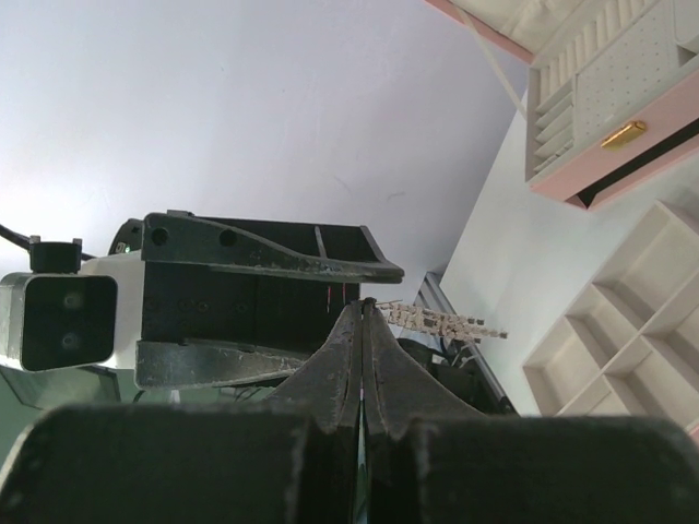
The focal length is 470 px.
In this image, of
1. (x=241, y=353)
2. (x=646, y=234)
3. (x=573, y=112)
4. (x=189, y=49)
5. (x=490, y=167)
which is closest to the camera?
(x=241, y=353)

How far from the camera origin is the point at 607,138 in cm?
39.0

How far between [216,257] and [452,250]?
0.731 metres

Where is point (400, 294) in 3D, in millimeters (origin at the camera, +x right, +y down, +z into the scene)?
(99, 62, 912)

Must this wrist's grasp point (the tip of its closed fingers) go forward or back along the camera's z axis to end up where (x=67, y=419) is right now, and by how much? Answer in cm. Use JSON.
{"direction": "back", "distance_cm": 11.6}

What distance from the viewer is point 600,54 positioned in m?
0.434

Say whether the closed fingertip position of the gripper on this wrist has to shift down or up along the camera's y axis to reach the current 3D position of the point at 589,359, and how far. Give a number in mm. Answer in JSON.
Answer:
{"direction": "down", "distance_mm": 76}

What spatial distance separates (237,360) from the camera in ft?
0.645

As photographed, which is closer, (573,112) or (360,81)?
(573,112)

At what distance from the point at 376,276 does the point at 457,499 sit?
12.9cm

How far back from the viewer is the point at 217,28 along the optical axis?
697 mm

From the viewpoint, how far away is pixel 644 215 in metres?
0.394

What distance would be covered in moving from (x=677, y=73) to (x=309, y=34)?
0.527 metres

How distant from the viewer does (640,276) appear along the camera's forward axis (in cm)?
40.7

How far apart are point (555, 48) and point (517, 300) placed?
299 millimetres

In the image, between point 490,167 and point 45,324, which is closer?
point 45,324

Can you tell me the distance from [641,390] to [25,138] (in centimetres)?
87.0

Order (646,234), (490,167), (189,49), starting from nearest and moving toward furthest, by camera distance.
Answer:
(646,234) → (189,49) → (490,167)

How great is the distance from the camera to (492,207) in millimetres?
725

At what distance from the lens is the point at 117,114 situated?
0.732 meters

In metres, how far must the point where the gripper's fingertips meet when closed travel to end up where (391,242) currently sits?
0.723

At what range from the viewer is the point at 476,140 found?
802 millimetres

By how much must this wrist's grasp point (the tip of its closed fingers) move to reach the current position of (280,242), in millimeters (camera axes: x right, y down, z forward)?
(-36, -26, 69)

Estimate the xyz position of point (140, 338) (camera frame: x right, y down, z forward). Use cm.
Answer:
(-9.5, 3.5, 21.7)

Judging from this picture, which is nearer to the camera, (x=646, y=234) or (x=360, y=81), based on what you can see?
(x=646, y=234)

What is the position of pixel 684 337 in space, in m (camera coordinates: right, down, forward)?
(0.259, 0.059, 0.351)

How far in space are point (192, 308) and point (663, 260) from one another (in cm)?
38.0
